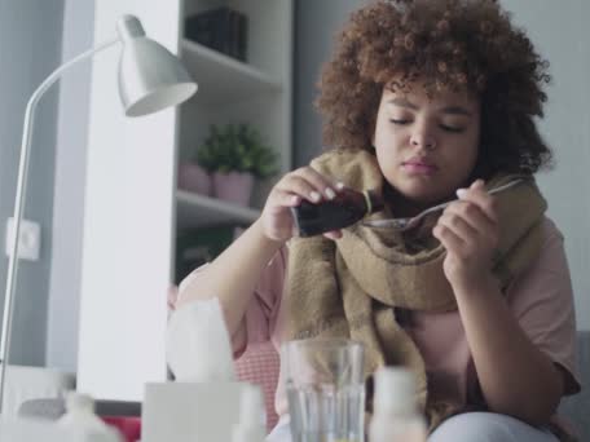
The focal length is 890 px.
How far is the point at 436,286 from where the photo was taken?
1.19 m

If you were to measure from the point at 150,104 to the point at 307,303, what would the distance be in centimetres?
39

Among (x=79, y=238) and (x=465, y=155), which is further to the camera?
(x=79, y=238)

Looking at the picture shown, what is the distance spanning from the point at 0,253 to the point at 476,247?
5.11 ft

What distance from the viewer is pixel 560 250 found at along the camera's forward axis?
1285mm

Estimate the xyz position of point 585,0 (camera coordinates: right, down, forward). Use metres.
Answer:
(0.67, -0.51, 2.08)

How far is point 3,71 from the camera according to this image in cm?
231

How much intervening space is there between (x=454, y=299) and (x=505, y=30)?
422 millimetres

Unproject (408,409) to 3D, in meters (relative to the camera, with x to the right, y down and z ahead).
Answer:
(0.07, 0.12, 0.55)

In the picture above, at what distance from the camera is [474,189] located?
987 mm

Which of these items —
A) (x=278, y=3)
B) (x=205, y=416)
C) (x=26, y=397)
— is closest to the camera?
(x=205, y=416)

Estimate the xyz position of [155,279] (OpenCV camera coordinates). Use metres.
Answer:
(-0.34, 0.15, 2.19)

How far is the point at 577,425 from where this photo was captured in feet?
5.53

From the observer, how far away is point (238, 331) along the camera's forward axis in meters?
1.23

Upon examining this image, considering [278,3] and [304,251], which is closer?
[304,251]

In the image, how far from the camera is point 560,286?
48.5 inches

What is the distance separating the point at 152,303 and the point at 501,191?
1.14m

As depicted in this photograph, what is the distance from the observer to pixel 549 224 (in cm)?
132

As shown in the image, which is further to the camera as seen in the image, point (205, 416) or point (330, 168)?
point (330, 168)

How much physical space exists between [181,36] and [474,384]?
141 cm

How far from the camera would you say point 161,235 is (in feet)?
7.15

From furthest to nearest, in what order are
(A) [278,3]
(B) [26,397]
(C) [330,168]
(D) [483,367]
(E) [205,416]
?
(A) [278,3], (B) [26,397], (C) [330,168], (D) [483,367], (E) [205,416]

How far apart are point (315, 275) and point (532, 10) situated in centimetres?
124
